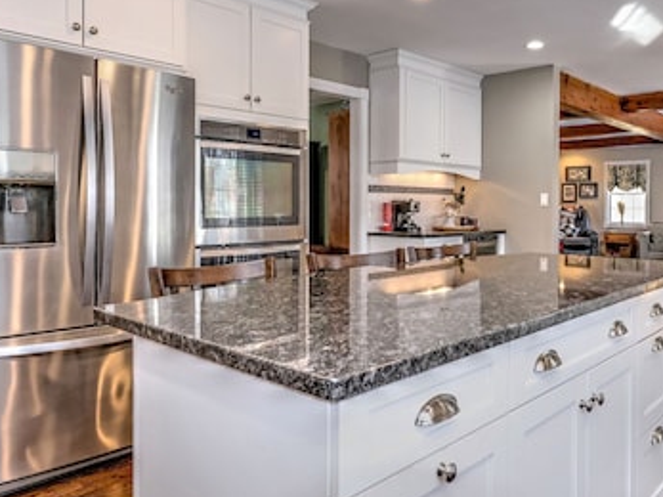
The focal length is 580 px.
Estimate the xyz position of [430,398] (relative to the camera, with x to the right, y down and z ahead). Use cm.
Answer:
(18, 26, 102)

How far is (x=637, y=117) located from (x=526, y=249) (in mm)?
2626

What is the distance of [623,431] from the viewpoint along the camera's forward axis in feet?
5.40

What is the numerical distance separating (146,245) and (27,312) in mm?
503

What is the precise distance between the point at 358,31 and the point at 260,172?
1.42 meters

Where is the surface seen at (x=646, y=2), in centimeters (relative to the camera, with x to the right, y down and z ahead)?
(190, -149, 316)

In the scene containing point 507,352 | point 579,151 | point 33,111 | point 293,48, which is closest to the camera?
point 507,352

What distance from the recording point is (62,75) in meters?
2.51

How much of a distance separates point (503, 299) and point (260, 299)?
0.64 m

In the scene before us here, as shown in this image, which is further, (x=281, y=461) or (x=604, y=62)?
(x=604, y=62)

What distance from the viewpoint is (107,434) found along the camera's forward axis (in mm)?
2733

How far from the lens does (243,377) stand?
108 cm

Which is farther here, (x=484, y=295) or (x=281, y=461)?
(x=484, y=295)

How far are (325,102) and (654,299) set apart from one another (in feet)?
14.4

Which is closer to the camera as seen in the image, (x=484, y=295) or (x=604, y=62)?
(x=484, y=295)

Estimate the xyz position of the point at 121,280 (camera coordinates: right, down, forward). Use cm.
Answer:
(-88, 13, 270)

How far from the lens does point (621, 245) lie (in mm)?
9703

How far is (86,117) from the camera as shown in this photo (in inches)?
101

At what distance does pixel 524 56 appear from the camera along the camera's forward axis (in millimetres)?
4476

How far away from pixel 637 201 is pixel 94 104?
10375 mm

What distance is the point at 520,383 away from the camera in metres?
1.22

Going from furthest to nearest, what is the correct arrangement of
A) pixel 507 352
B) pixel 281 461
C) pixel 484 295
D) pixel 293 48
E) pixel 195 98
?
pixel 293 48 → pixel 195 98 → pixel 484 295 → pixel 507 352 → pixel 281 461

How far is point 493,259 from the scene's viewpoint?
255cm
